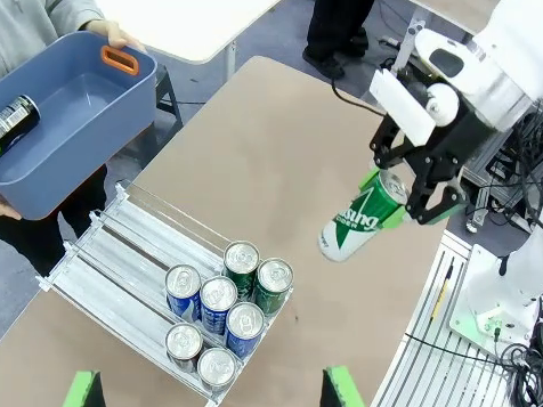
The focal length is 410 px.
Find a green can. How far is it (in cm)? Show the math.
Pixel: (359, 217)
Edges: (350, 204), (377, 233)
Size in pixels = √((377 - 350)² + (233 - 204)²) = 40 px
Real size ≈ 4.6 cm
Distance = focal length × real size / size in pixels = 410 × 4.6 / 40 = 47.1 cm
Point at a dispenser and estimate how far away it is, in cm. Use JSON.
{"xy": [107, 278], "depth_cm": 70.8}
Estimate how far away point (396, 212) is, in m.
0.431
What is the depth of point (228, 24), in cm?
105.4
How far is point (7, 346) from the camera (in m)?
0.655
